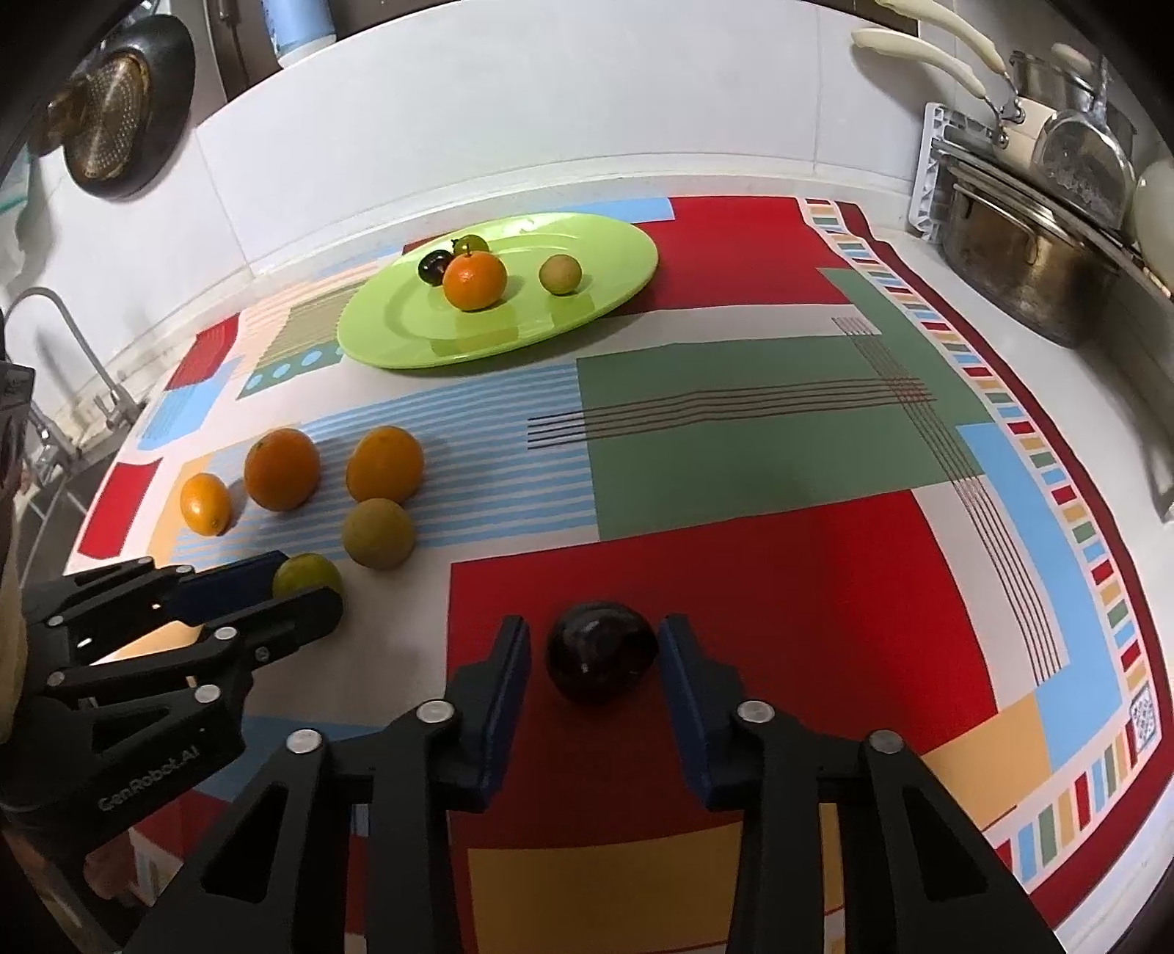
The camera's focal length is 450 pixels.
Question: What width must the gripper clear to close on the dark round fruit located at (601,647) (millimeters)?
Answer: About 27 millimetres.

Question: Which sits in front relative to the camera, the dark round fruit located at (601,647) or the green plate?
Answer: the dark round fruit

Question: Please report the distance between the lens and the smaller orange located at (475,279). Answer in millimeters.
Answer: Depth: 236 millimetres.

